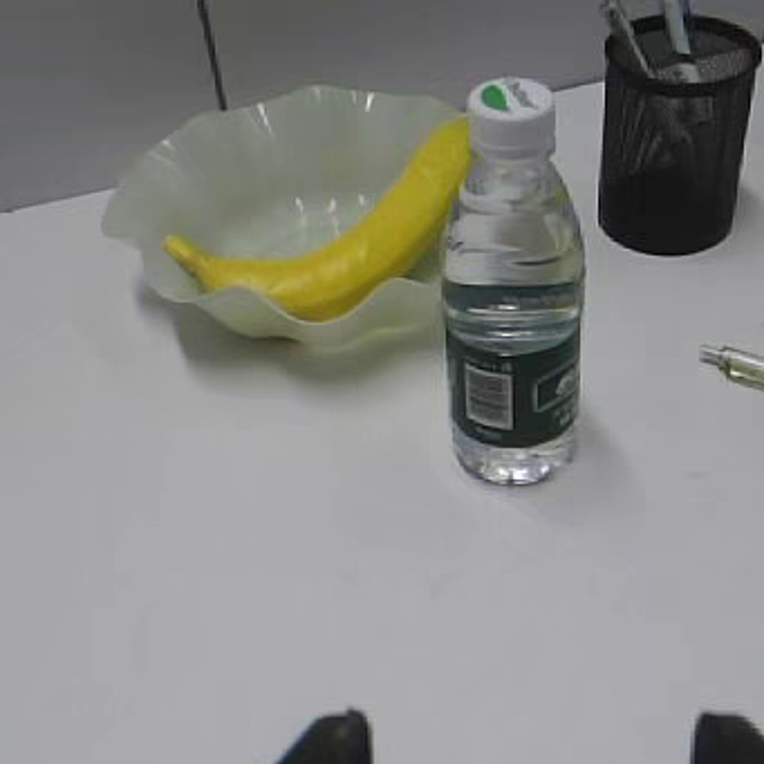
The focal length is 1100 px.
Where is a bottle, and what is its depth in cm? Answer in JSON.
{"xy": [514, 258], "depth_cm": 41.4}
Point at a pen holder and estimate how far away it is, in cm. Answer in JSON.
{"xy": [673, 135], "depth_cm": 57.1}
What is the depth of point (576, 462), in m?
0.504
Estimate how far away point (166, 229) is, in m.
0.588
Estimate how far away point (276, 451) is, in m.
0.512
